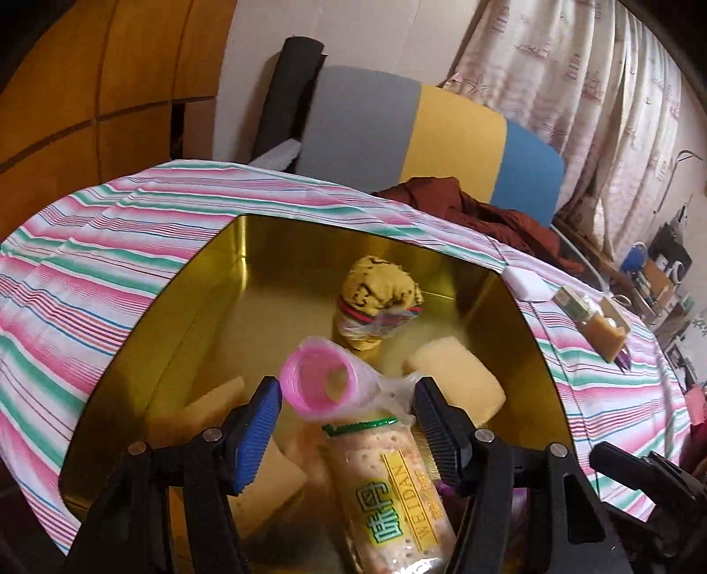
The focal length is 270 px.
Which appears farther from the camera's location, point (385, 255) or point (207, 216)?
point (207, 216)

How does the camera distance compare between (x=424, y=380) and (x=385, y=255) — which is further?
(x=385, y=255)

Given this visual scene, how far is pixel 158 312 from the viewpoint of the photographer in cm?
14.2

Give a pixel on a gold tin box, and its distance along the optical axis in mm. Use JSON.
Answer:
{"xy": [176, 335], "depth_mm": 167}

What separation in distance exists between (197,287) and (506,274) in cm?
37.5

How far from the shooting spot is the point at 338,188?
0.464 metres

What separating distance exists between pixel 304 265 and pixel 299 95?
37.63 inches

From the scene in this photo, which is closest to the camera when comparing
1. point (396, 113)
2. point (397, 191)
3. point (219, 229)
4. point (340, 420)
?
point (340, 420)

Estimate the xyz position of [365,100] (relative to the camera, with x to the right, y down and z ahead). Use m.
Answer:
(0.065, -0.743, 0.760)

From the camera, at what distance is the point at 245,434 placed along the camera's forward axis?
0.076m

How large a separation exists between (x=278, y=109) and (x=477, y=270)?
101.7 centimetres

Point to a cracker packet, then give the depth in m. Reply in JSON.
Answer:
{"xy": [388, 485], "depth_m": 0.112}

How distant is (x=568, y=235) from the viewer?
40.27 inches

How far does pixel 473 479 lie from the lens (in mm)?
61

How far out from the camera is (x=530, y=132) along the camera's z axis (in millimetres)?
793

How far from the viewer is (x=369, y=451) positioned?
4.98 inches

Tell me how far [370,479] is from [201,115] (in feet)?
4.278

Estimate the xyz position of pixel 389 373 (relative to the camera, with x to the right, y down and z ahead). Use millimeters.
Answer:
(32, 49, 200)

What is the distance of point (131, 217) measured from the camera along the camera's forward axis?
29.1 cm
